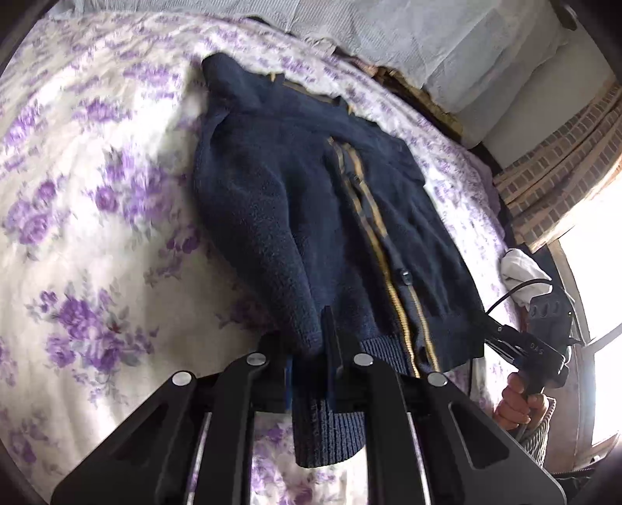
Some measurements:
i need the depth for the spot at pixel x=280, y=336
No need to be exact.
Close to 10 centimeters.
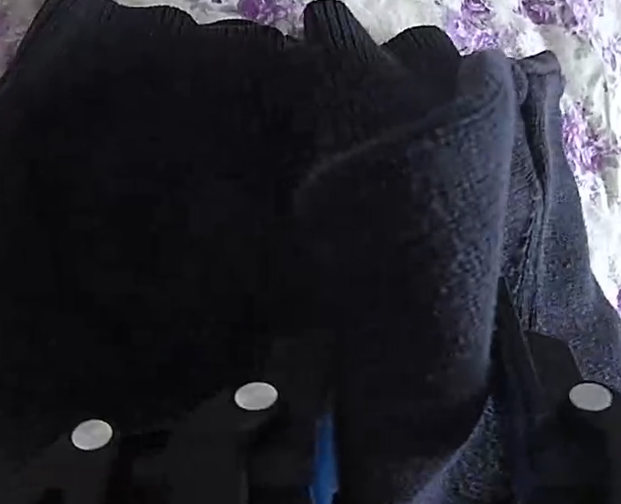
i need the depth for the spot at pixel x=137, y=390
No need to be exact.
Close to 13 centimeters.
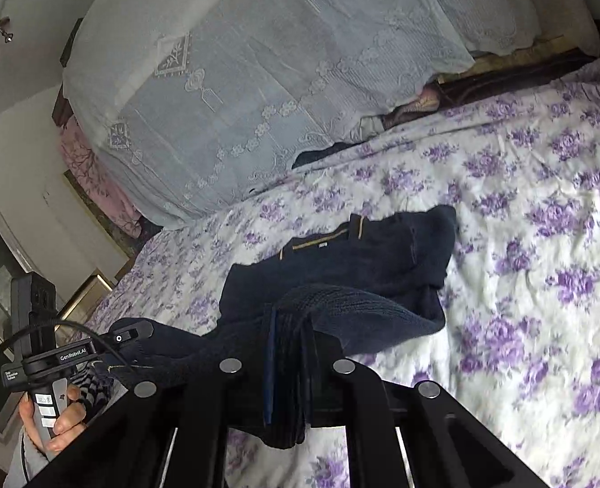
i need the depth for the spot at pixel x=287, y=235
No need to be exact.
Close to 56 centimeters.
